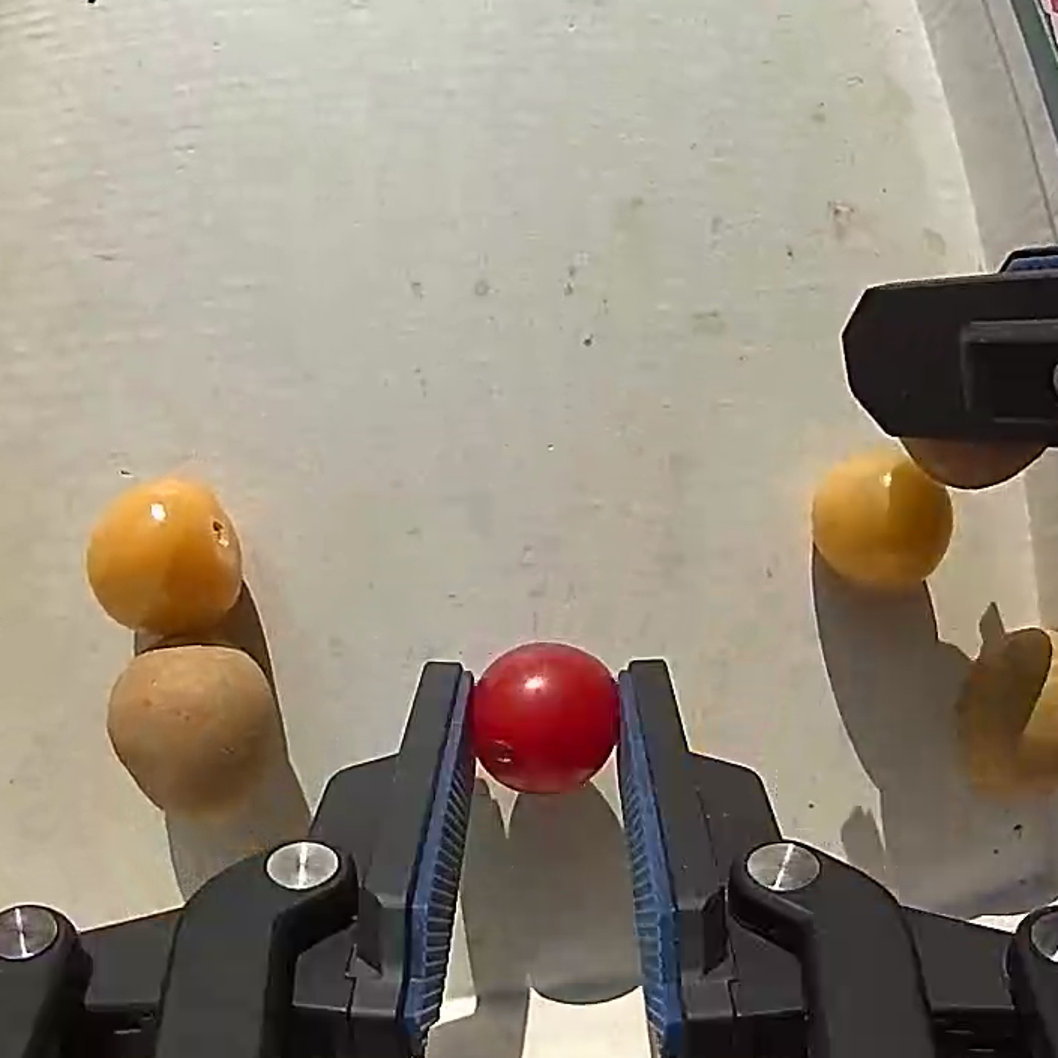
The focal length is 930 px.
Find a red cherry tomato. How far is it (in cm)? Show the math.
Location: (550, 701)
Edges: (544, 643), (544, 793)
Apparent size = 793 - 643 = 150 px
True size: about 1.9 cm
Depth = focal length * true size / apparent size = 930 * 1.9 / 150 = 11.8 cm
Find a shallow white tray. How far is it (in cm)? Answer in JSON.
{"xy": [399, 59], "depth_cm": 15.1}
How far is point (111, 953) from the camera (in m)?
0.067
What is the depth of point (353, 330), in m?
0.142
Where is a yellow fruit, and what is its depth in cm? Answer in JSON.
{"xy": [165, 566], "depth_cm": 11.5}
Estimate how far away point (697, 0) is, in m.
0.161
